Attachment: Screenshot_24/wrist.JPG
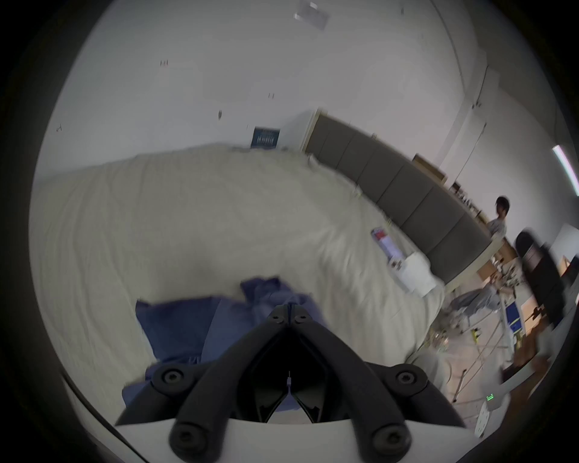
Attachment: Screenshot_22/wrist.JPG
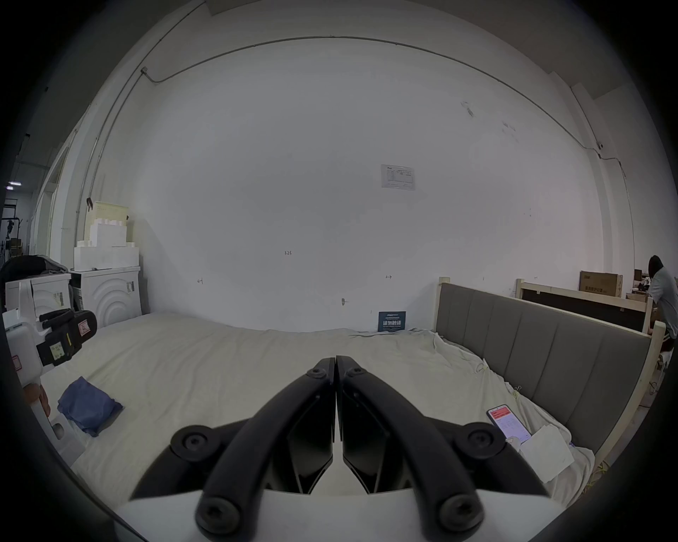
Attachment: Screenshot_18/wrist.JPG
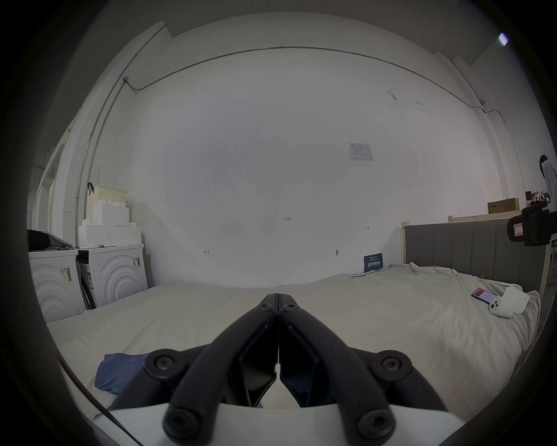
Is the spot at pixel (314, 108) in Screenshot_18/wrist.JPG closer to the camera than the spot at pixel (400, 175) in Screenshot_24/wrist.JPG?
no
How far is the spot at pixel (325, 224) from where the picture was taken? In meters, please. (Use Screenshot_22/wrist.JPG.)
1.162
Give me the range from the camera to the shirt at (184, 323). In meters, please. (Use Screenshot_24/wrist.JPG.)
0.229
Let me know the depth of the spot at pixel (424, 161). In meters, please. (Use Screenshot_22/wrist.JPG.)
1.147
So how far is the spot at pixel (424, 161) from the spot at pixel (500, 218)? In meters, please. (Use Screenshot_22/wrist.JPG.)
0.742
